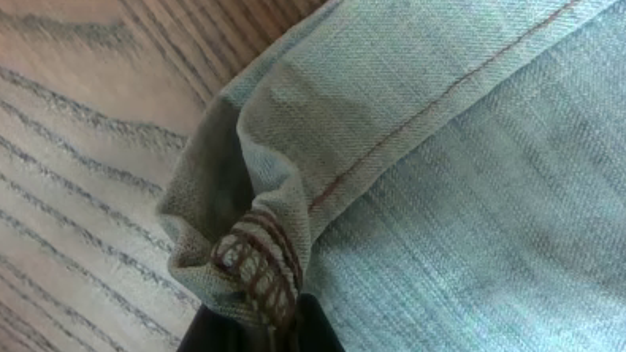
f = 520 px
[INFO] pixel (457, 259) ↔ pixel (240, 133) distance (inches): 2.3
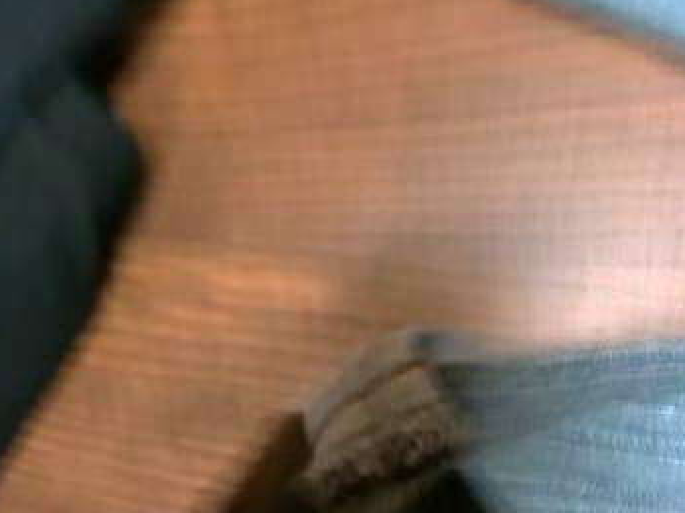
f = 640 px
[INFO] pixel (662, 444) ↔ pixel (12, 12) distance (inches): 8.0
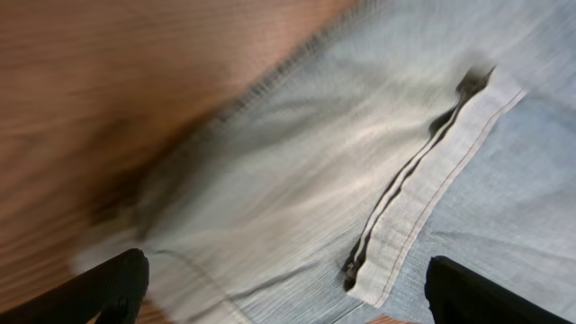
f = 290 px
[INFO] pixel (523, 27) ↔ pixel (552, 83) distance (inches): 2.2
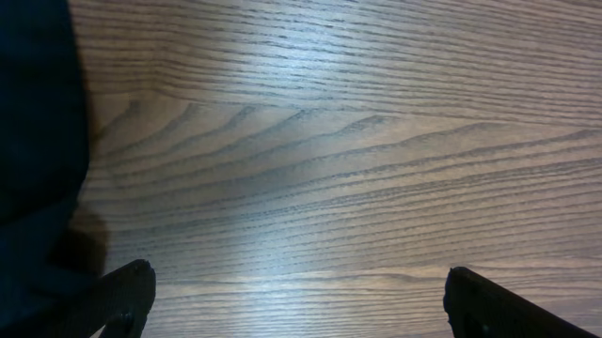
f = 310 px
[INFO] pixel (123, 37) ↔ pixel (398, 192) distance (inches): 7.8
